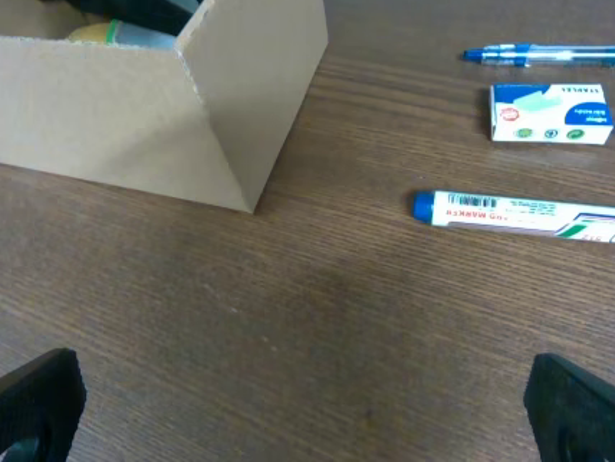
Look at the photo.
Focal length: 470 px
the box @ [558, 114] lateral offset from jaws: 12 centimetres to the right
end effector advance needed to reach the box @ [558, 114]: 15 centimetres
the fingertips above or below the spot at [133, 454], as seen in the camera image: above
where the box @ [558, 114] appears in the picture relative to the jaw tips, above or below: above
